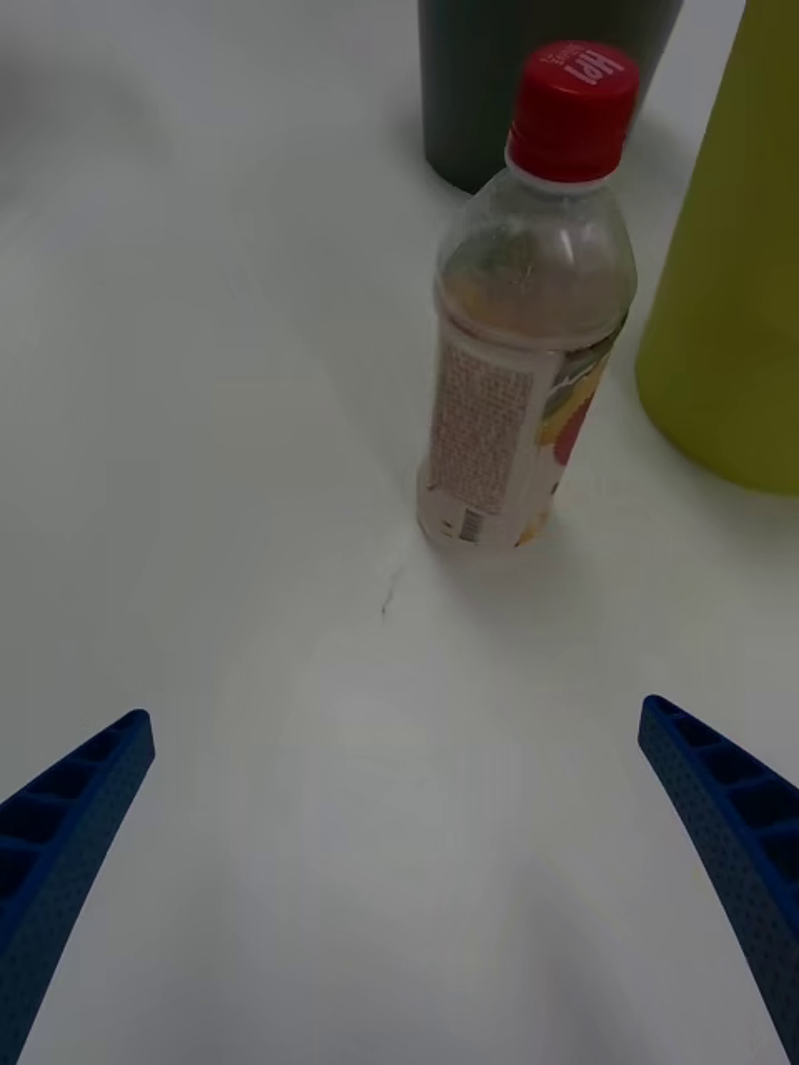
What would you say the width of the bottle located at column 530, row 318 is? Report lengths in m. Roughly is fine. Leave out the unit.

0.06

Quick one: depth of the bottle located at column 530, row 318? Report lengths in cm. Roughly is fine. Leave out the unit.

20

